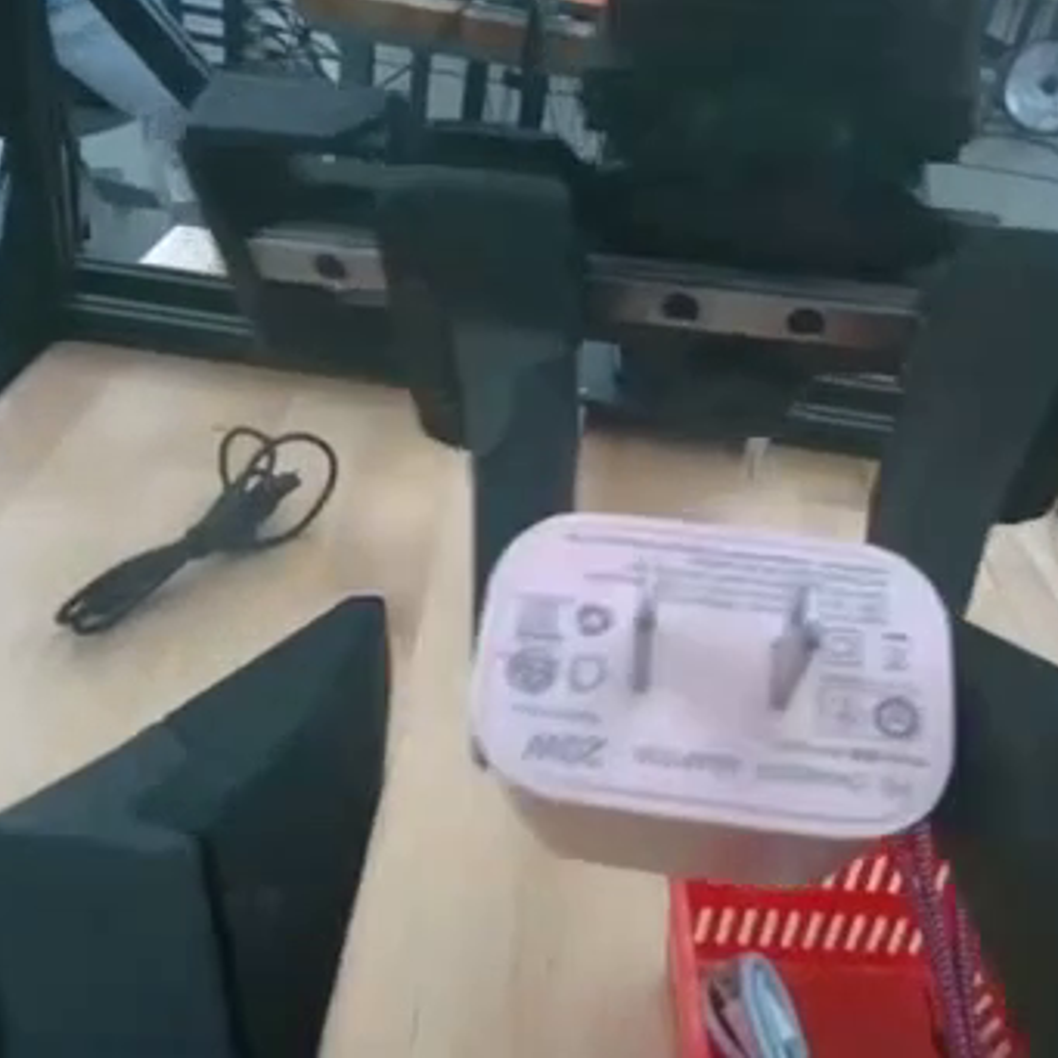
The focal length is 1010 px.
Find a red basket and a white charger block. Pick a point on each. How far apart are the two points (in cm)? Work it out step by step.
Red basket: at (836, 932), depth: about 31.3 cm
White charger block: at (718, 668), depth: about 9.8 cm
Offset across the image: about 13.6 cm
Depth offset = 31.3 - 9.8 = 21.5 cm
Distance = sqrt(offset across the image^2 + depth offset^2) = sqrt(13.6^2 + 21.5^2) = 25.4 cm
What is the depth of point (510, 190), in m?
0.150
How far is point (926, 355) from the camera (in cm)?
14.8
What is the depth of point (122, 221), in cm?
61.9
